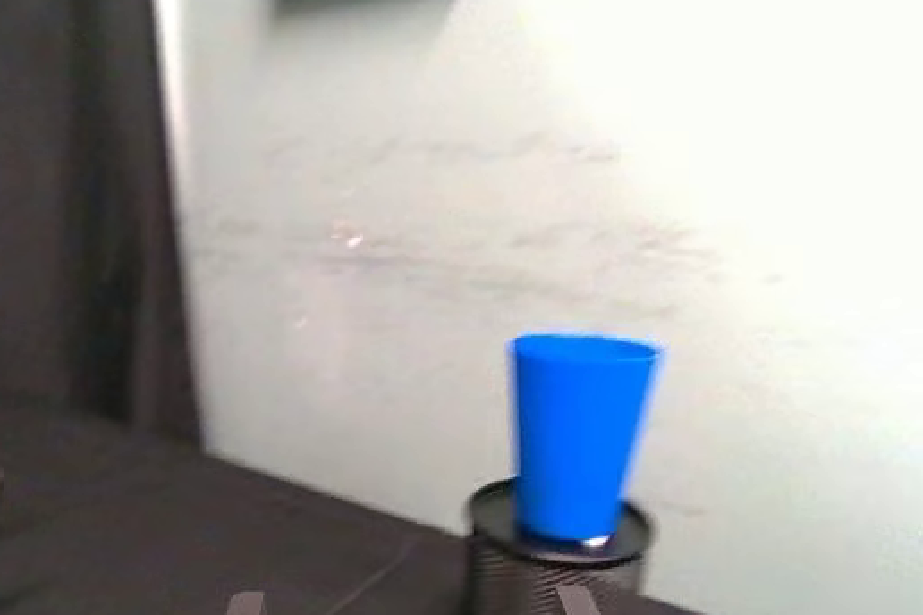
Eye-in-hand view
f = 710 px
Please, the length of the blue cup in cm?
9.6
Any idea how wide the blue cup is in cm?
4.9
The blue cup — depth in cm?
28.0
